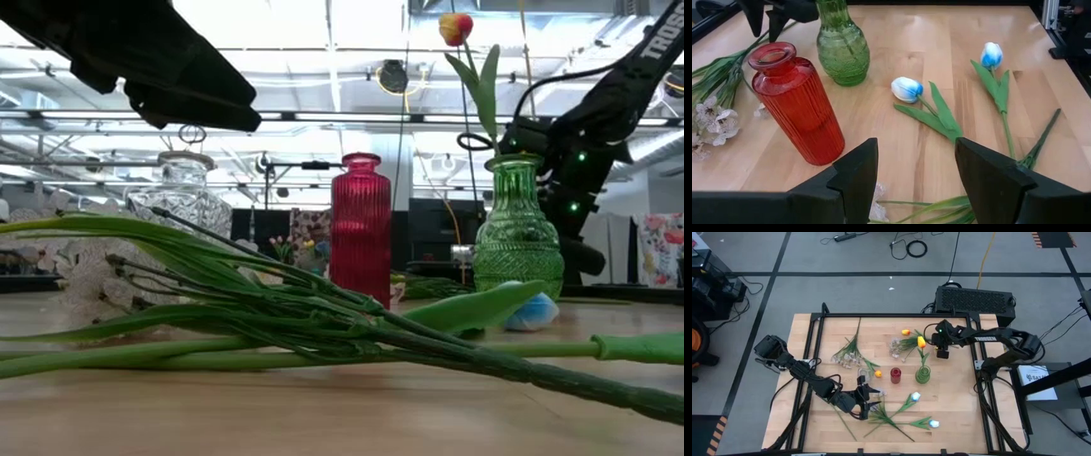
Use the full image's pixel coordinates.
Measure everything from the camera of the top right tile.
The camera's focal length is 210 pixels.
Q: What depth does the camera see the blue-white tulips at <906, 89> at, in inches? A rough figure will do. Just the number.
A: 11
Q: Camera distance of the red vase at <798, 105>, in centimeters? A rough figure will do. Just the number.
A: 18
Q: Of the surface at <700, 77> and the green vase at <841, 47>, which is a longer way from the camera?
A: surface at <700, 77>
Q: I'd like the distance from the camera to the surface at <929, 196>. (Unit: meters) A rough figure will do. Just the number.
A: 0.21
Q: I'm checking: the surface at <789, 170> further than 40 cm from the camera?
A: no
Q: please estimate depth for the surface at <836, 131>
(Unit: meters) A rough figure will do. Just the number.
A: 0.24
